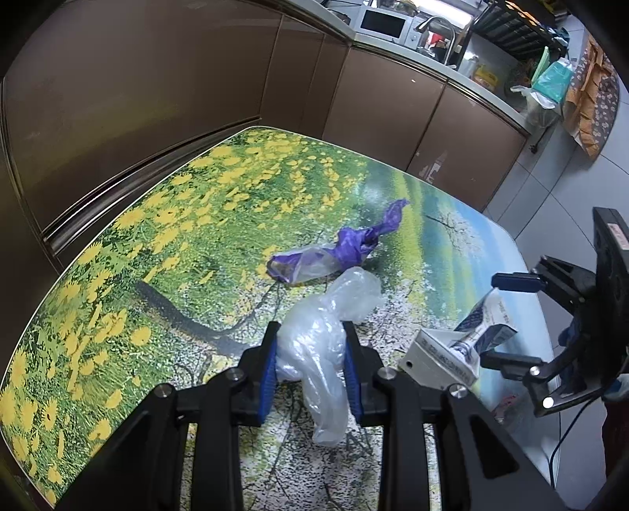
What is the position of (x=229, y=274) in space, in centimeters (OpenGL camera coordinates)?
(-6.4, -0.8, -17.9)

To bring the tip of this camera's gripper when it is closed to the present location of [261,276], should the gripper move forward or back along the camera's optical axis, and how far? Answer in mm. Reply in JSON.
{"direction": "forward", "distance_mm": 55}

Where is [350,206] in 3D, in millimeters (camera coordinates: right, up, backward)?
(47, 69, -279)

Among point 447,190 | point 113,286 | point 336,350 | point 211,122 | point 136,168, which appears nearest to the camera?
point 336,350

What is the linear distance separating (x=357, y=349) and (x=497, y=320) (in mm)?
164

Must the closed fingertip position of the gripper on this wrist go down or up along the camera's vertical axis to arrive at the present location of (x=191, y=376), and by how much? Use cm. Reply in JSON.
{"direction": "down", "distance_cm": 3.4}

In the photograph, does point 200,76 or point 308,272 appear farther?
point 200,76

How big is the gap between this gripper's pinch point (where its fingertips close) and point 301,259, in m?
0.06

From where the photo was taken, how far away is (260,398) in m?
0.07

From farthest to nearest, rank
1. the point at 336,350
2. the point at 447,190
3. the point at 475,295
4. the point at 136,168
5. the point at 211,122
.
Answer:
the point at 447,190
the point at 211,122
the point at 136,168
the point at 475,295
the point at 336,350

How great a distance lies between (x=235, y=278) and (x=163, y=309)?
61 millimetres

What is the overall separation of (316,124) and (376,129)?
28.3cm

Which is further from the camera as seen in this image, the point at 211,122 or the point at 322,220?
the point at 211,122

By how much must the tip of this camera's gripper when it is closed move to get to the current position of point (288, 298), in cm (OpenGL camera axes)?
(-1.7, 1.0, -4.7)

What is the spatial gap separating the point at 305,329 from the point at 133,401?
4.68 inches

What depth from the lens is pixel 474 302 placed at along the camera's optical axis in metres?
0.22

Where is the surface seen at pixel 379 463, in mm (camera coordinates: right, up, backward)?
(43, -125, -108)

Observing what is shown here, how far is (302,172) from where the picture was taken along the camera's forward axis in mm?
308

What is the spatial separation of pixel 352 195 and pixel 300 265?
0.16 metres

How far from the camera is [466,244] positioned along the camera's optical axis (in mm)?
300

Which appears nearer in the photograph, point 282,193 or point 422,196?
point 282,193

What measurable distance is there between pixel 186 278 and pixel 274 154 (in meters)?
0.24

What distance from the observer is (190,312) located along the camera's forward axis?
15.0 cm

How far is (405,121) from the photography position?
886 millimetres

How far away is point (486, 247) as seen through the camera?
1.033 ft

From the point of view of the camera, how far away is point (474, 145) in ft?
2.65

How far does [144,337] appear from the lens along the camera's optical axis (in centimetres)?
12.8
